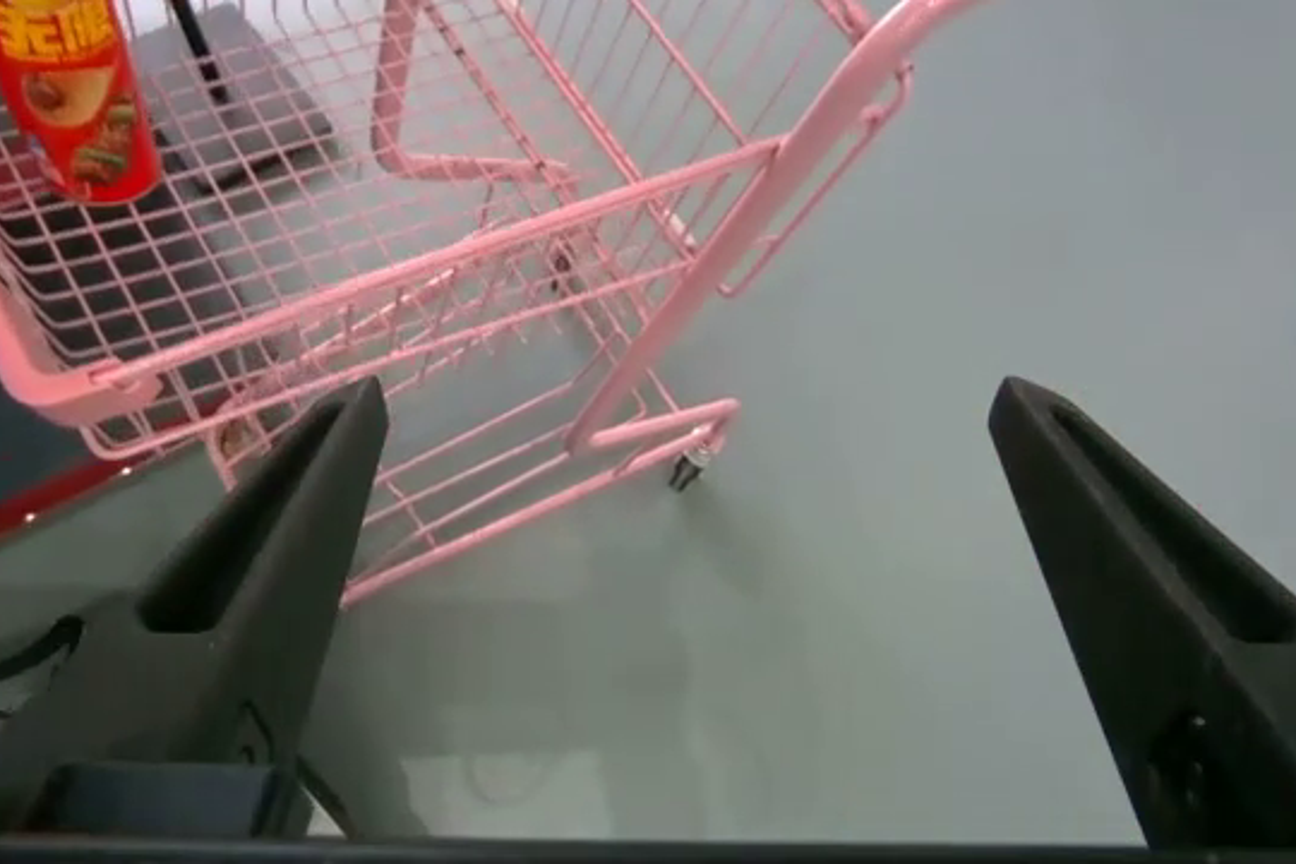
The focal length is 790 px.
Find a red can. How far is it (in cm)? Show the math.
Position in the image: (75, 97)
Edge pixels: (10, 111), (133, 70)
Span in the image = sqrt((133 - 10)^2 + (111 - 70)^2) = 130 px
Actual span ≈ 6.6 cm
Distance = focal length * actual span / span in the image = 790 * 6.6 / 130 = 40.1 cm
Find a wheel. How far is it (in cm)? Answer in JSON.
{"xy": [685, 471], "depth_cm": 107.6}
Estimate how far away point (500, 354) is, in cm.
108.3
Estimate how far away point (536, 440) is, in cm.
108.1
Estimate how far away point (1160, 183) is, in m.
1.497
